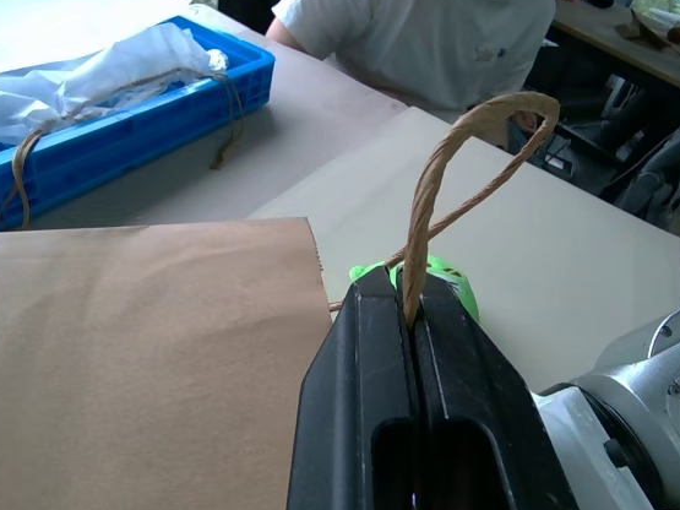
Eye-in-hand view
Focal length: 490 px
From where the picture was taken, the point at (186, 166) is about 445 millimetres away.
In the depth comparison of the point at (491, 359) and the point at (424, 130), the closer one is the point at (491, 359).
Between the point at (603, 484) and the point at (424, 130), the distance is 547 millimetres.
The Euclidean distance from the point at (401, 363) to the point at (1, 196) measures 339 millimetres.
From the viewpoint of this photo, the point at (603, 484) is 142 millimetres away.
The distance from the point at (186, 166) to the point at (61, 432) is 351 millimetres.
